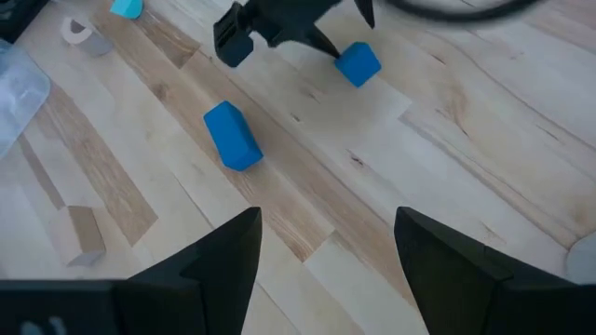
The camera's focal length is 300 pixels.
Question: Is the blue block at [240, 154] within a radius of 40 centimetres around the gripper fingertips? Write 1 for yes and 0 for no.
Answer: 1

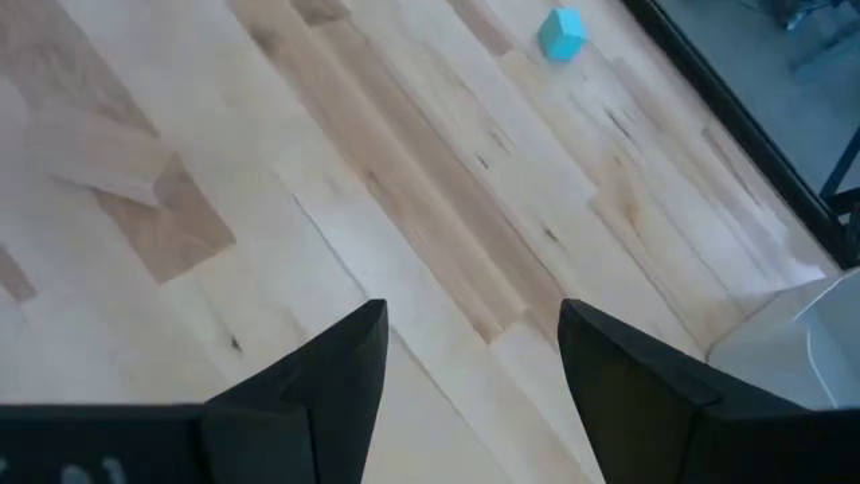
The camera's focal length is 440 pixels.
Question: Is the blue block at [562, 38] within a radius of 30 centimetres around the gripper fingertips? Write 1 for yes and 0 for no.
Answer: 0

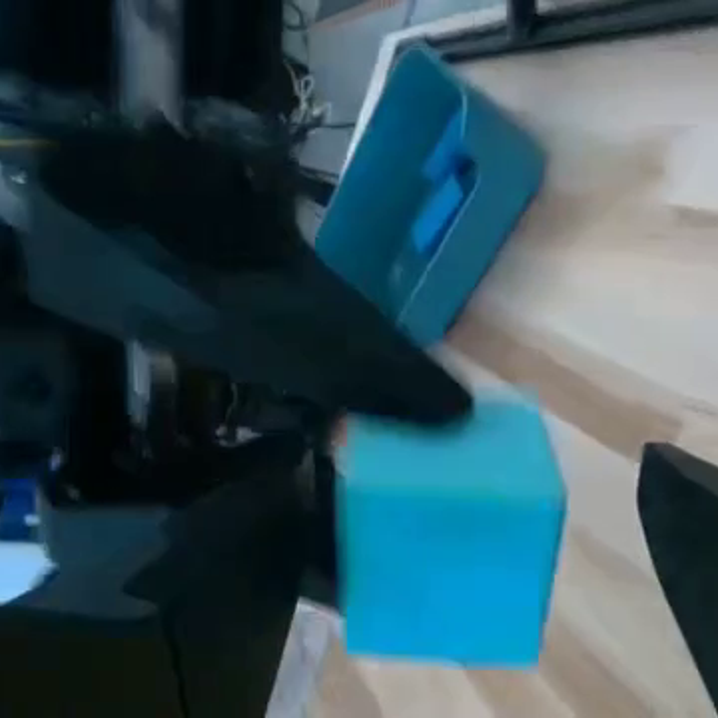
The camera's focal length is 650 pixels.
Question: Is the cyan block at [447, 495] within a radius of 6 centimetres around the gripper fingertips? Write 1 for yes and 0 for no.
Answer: 1

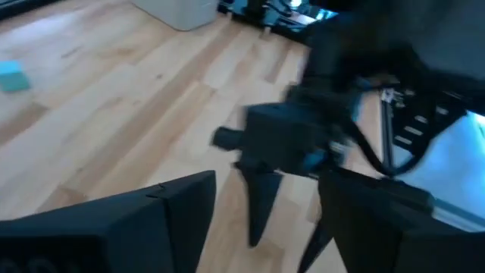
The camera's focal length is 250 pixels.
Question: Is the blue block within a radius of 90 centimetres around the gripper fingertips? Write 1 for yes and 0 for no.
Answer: 1

